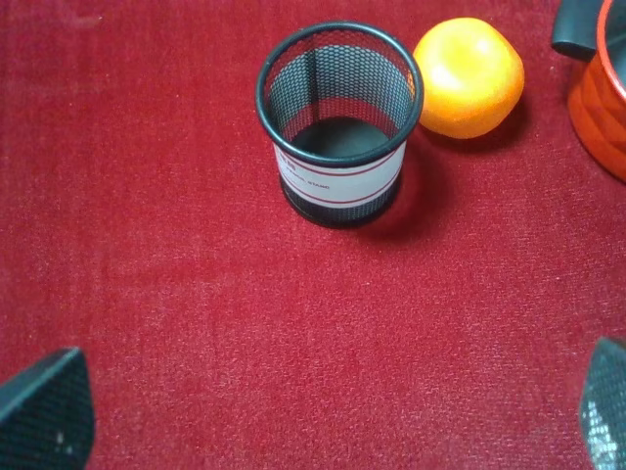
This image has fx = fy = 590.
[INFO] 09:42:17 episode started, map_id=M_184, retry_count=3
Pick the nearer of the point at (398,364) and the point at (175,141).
The point at (398,364)
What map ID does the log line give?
The map ID is M_184.
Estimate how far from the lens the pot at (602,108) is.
37.0 cm
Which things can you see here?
A mesh cup with a label, an orange fruit, part of a red-orange pot-like container with a black handle, a red cloth and two dark gripper fingers.
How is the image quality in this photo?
Slightly soft and grainy
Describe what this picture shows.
A robot gripper's view of a red cloth surface with a mesh cup, an orange fruit beside it and part of a red-orange container at the right edge.
